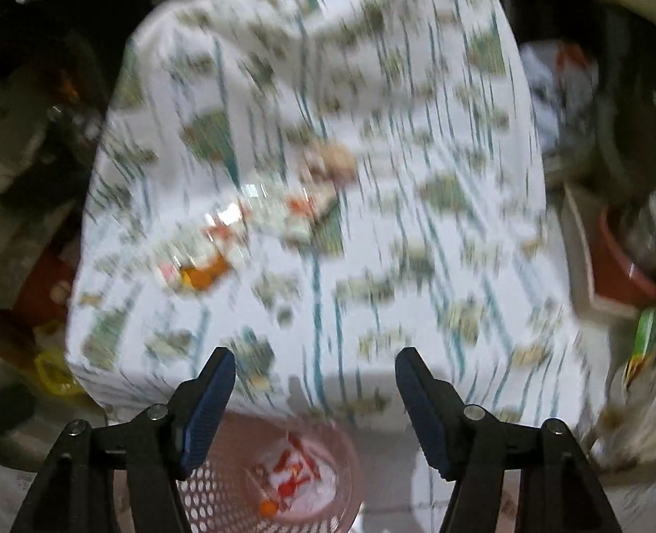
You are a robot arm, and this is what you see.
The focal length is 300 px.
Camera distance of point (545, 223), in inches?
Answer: 13.9 inches
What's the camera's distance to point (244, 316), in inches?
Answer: 10.0 inches
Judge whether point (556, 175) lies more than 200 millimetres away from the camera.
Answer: yes
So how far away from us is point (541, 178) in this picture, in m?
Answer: 0.336 metres
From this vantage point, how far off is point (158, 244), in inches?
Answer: 13.2 inches
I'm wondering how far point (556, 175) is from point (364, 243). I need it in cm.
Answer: 51.1 centimetres
